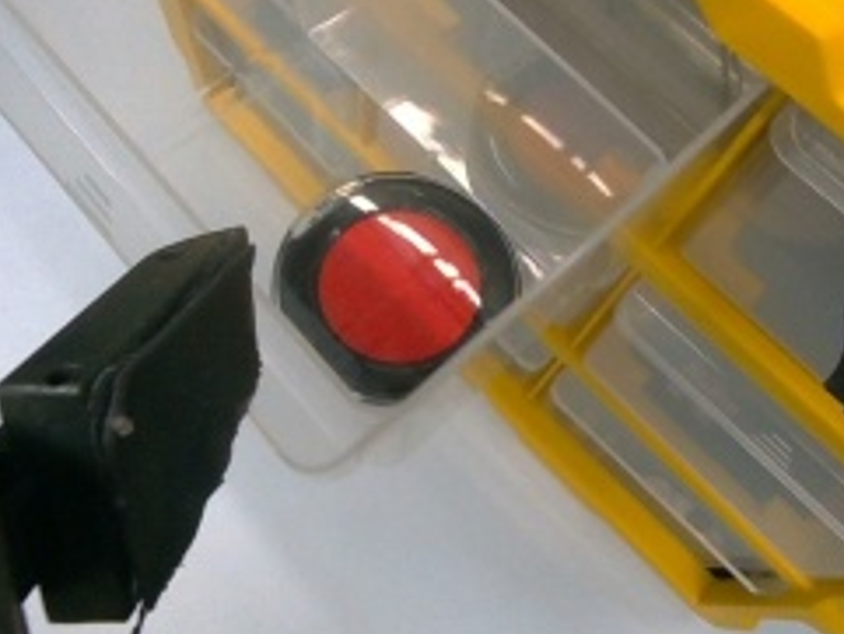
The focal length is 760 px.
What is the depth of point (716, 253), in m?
0.20
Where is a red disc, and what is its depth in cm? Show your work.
Pixel: (400, 271)
Edges: (320, 287), (481, 287)
Apparent size = 481 − 320 = 161 px
Physical size ≈ 4.0 cm
Depth = focal length × physical size / apparent size = 760 × 4.0 / 161 = 18.9 cm
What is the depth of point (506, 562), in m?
0.38
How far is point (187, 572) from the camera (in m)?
0.36
